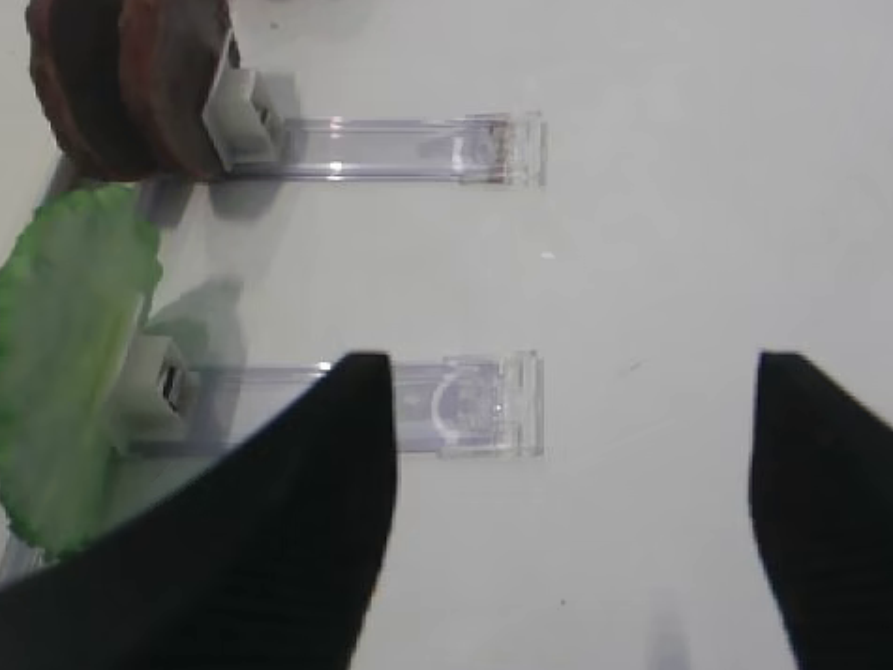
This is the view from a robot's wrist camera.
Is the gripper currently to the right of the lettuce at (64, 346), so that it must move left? Yes
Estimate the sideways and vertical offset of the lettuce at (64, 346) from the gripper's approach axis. It's 15.1 centimeters left and 6.7 centimeters down in the gripper's frame.
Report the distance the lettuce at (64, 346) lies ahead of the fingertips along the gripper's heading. Still 13.8 centimeters.
